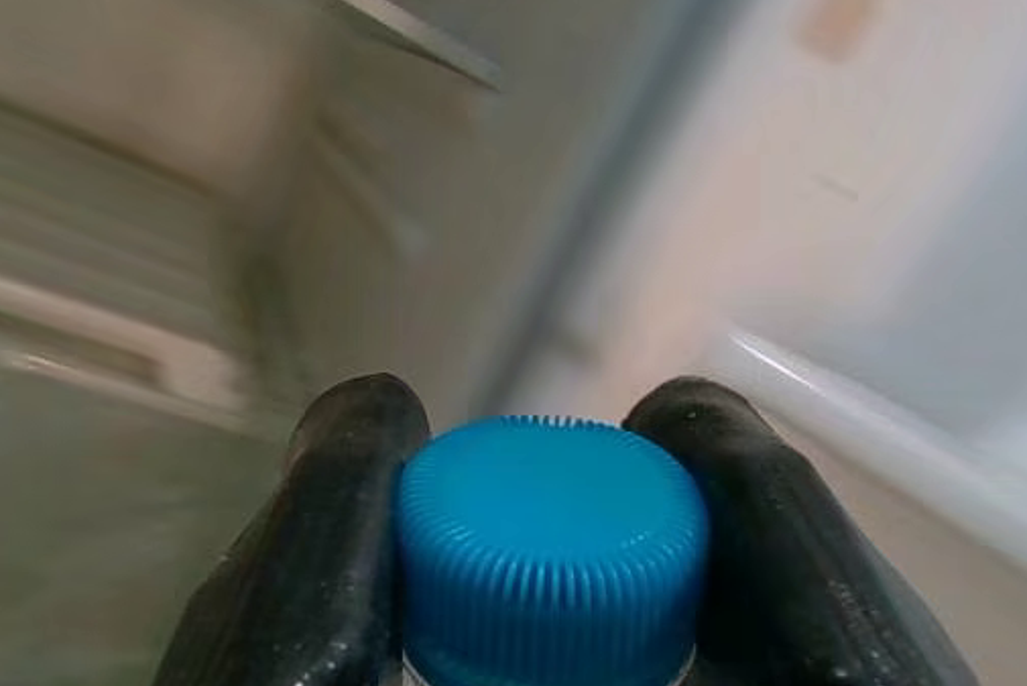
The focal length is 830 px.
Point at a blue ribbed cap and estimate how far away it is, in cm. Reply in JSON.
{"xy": [552, 534], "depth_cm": 7.0}
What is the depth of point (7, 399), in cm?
33.0
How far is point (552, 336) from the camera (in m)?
0.230
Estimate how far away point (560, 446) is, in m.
0.081
